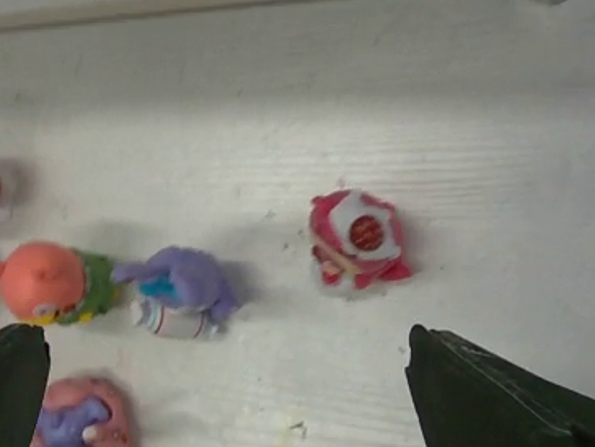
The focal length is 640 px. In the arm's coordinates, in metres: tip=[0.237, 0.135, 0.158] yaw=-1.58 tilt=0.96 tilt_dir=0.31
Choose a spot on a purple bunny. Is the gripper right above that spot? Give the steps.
Purple bunny: pixel (178, 278)
Spot straight below the gripper: (340, 273)
Gap right in the image ≈ -0.064 m
Gap up in the image ≈ -0.003 m
Image right, in the arm's axes = (cos(yaw), sin(yaw)) = (cos(-1.58), sin(-1.58)) = (-0.009, -1.000)
Image up, in the arm's axes = (-sin(yaw), cos(yaw)) = (1.000, -0.009)
Move = gap right * image right + gap up * image up = -0.064 * (-0.009, -1.000) + (-0.003) * (1.000, -0.009) = (-0.002, 0.064) m
New position = tip + move = (0.237, 0.135) + (-0.002, 0.064) = (0.235, 0.199) m
Length of the move = sqrt((-0.002)^2 + 0.064^2) = 0.064 m
Lined up (within 0.02 m)? 0.064 >= 0.02, so no
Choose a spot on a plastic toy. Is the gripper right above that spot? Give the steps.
Plastic toy: pixel (85, 442)
Spot straight below the gripper: (340, 273)
Gap right in the image ≈ -0.131 m
Gap up in the image ≈ -0.089 m
Image right, in the arm's axes = (cos(yaw), sin(yaw)) = (cos(-1.58), sin(-1.58)) = (-0.009, -1.000)
Image up, in the arm's axes = (-sin(yaw), cos(yaw)) = (1.000, -0.009)
Move = gap right * image right + gap up * image up = -0.131 * (-0.009, -1.000) + (-0.089) * (1.000, -0.009) = (-0.088, 0.132) m
New position = tip + move = (0.237, 0.135) + (-0.088, 0.132) = (0.149, 0.267) m
Length of the move = sqrt((-0.088)^2 + 0.132^2) = 0.159 m
Lined up (within 0.02 m)? 0.159 >= 0.02, so no
